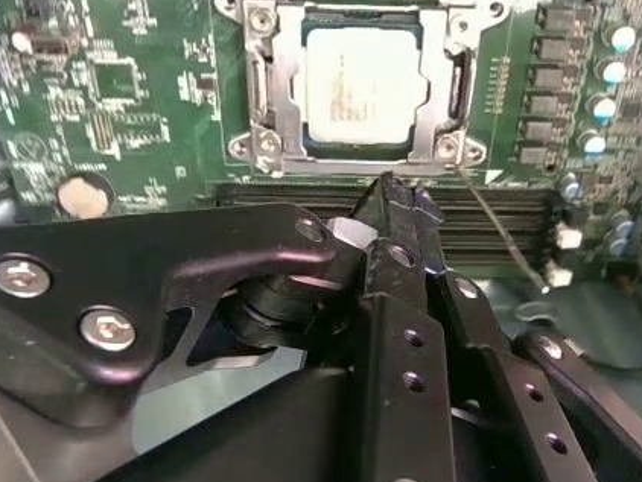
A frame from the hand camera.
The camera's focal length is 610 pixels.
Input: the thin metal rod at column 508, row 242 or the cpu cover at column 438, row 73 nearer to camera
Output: The cpu cover.
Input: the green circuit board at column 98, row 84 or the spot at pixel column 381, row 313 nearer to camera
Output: The spot at pixel column 381, row 313.
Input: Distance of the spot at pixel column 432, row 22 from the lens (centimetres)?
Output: 20.6 centimetres.
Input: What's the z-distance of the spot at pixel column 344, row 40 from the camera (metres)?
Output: 0.211 metres.
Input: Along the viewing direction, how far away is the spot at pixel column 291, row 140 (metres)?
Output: 0.234 metres.
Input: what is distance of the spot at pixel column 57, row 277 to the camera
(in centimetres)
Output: 7.4 centimetres.
